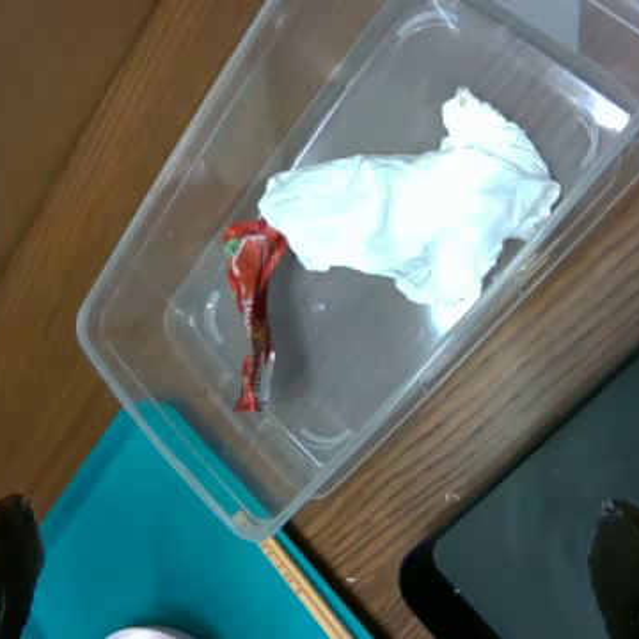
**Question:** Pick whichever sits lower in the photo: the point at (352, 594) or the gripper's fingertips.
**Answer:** the point at (352, 594)

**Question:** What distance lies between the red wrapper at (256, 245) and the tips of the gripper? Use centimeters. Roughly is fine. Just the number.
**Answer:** 32

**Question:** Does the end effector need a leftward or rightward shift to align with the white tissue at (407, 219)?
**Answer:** right

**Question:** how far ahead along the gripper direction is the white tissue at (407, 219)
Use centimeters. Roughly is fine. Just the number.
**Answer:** 26

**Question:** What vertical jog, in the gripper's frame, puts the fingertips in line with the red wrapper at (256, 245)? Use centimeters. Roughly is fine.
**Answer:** down: 5

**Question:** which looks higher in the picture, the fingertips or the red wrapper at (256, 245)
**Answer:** the red wrapper at (256, 245)

